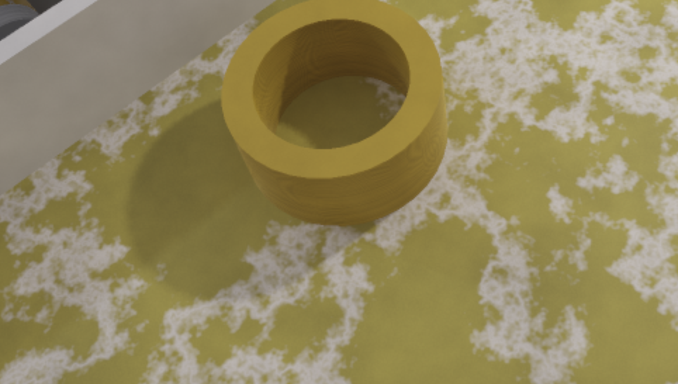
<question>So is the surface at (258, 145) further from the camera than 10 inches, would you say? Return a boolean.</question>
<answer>True</answer>
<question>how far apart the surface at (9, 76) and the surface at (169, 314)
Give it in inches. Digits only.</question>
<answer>5.4</answer>
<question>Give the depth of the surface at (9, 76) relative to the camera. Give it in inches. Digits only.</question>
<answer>16.6</answer>
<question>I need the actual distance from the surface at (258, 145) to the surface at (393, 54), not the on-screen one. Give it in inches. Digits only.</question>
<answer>3.4</answer>
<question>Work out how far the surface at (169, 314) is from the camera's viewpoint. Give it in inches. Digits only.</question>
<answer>16.6</answer>
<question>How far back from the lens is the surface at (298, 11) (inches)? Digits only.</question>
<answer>17.2</answer>
